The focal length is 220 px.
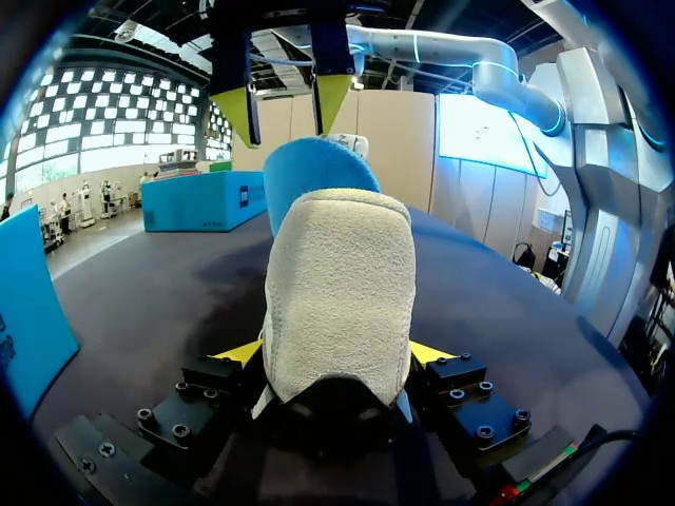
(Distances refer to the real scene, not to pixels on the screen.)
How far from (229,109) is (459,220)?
8.349 feet

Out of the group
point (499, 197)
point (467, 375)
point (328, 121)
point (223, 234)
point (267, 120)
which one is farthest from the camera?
point (267, 120)

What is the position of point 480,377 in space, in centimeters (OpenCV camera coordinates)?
(5.8, 4.8, 6.6)

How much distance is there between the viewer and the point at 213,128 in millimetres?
4954

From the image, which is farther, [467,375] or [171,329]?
[171,329]

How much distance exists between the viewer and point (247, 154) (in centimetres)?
238.2

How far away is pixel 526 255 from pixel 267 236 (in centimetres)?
276.0

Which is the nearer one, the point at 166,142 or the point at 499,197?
the point at 499,197

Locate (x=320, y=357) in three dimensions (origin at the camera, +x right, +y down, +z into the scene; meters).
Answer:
(-0.006, 0.035, 0.073)

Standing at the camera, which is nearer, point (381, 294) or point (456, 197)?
point (381, 294)

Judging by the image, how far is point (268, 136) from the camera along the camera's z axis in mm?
2264

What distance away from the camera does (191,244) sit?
38.5 cm

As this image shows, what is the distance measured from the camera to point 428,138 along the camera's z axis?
73.87 inches

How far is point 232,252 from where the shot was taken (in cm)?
35.4

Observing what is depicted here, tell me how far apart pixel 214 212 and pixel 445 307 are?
487mm

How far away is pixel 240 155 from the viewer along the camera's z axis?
2399 mm

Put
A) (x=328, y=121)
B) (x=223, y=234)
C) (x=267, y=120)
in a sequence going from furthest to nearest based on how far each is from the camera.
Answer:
(x=267, y=120) > (x=223, y=234) > (x=328, y=121)

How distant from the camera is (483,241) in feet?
7.200

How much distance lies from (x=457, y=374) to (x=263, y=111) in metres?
2.925

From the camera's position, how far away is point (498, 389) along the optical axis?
0.371 ft

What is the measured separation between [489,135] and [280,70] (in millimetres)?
5747

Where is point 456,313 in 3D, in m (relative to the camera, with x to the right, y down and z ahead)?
(0.132, 0.061, 0.215)

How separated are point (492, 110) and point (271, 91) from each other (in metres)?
5.752
